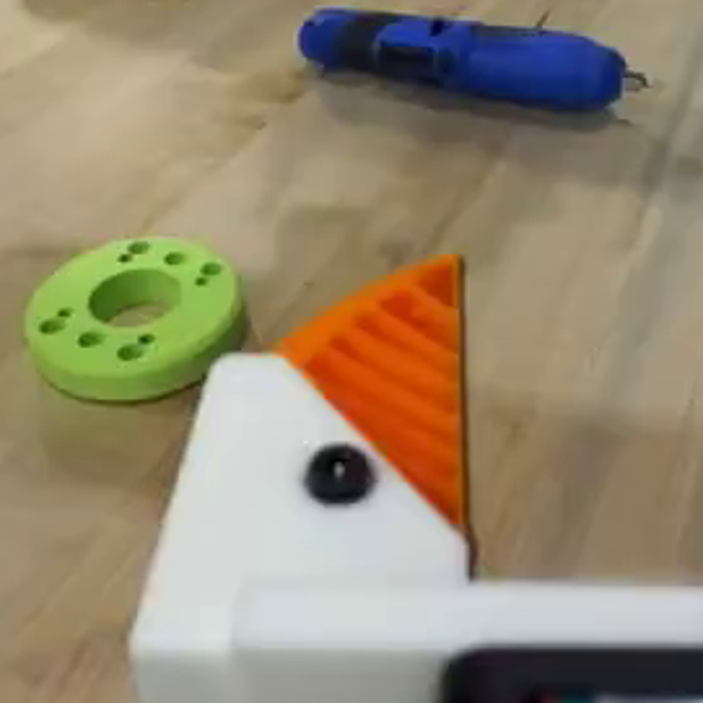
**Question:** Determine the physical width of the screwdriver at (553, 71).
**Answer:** approximately 4.2 centimeters

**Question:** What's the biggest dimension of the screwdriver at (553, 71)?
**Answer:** approximately 22.3 centimeters

